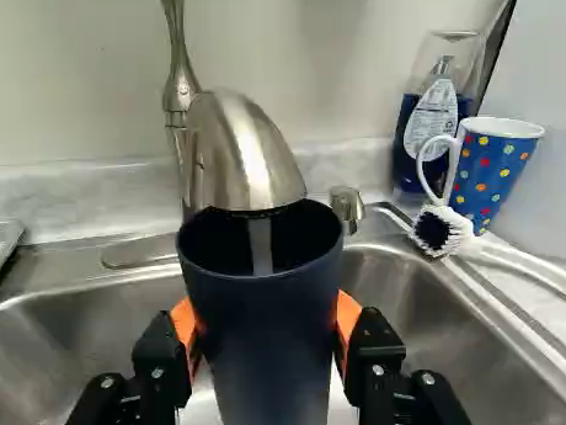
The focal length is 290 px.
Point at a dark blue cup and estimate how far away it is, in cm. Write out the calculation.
Location: (492, 148)
Edge pixels: (436, 136), (515, 184)
Apparent size = √((515 − 436)² + (184 − 136)²) = 92 px
Real size ≈ 11.1 cm
Distance from the camera = focal length × real size / apparent size = 290 × 11.1 / 92 = 35.0 cm
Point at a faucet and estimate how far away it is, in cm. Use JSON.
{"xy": [235, 160], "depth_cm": 14.3}
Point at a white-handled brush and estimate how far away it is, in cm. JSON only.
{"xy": [443, 232], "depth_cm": 35.4}
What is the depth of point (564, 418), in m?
0.235
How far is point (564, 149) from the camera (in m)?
0.331
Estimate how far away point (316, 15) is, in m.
0.372
